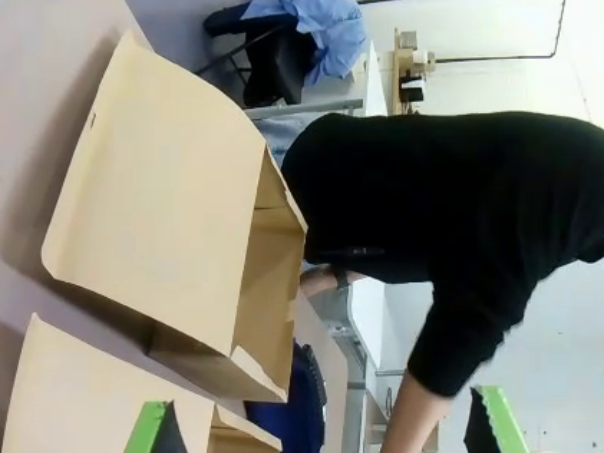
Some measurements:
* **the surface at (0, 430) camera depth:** 28.2 cm.
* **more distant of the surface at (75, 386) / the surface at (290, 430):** The surface at (290, 430).
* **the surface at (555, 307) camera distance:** 396.4 cm.
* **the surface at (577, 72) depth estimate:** 322.0 cm.
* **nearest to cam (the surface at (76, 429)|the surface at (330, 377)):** The surface at (76, 429).
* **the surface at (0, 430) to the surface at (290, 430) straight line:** 50.3 cm.
